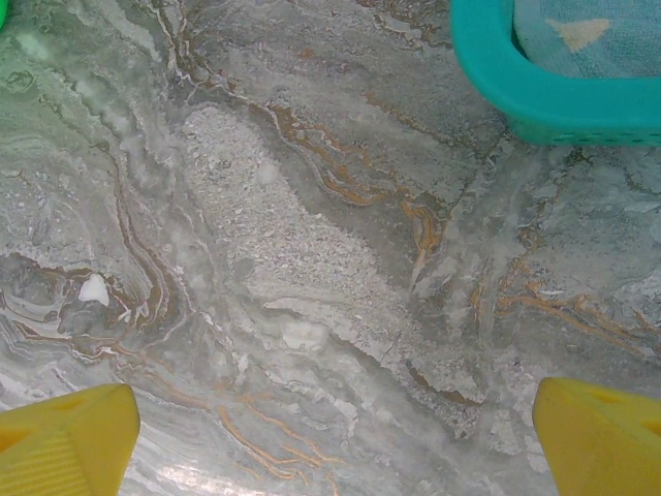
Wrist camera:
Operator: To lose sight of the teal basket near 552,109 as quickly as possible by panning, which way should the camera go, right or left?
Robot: left
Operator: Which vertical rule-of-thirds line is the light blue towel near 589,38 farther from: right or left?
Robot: left
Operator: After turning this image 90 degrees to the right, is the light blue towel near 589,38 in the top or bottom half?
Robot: bottom
